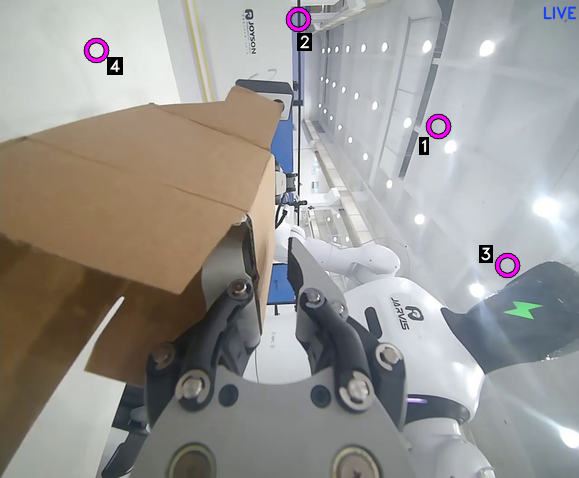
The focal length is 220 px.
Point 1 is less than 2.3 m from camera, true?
no
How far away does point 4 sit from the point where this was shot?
It's about 0.28 m away.
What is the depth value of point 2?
About 2.27 m.
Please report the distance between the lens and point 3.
Around 3.36 m.
